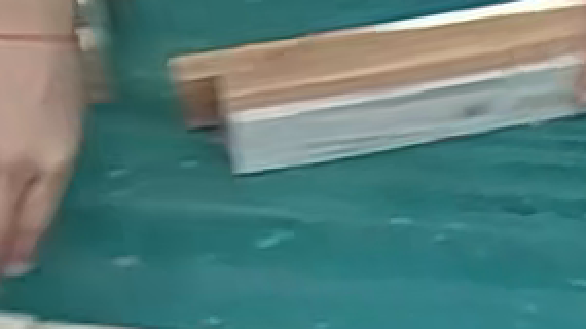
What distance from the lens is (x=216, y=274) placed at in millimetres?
810

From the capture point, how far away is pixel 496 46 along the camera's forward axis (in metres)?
0.829

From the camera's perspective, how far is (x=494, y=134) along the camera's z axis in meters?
0.855

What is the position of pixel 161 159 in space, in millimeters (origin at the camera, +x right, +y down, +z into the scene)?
(-84, -3, 856)

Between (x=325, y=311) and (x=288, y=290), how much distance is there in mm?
27

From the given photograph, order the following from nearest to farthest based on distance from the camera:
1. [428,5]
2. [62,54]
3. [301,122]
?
[62,54] < [301,122] < [428,5]

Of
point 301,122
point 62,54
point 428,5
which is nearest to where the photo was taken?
point 62,54

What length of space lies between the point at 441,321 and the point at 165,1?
31.2cm

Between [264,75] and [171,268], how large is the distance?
134 mm

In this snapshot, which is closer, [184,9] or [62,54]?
[62,54]

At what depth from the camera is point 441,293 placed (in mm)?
801

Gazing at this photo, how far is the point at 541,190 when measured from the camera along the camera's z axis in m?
0.834

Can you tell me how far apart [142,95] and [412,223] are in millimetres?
203

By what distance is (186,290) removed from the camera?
31.61 inches

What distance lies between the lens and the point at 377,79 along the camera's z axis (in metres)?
0.823

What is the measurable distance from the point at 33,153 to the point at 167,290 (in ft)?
0.429

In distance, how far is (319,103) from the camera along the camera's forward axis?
2.659 feet

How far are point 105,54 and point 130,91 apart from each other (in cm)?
3.3

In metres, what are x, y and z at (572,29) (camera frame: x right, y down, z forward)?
(0.179, -0.087, 0.827)

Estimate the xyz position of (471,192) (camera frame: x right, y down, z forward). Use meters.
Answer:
(0.115, 0.018, 0.836)

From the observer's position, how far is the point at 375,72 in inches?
32.44

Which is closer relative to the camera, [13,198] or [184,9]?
[13,198]

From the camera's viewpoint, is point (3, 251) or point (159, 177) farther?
point (159, 177)
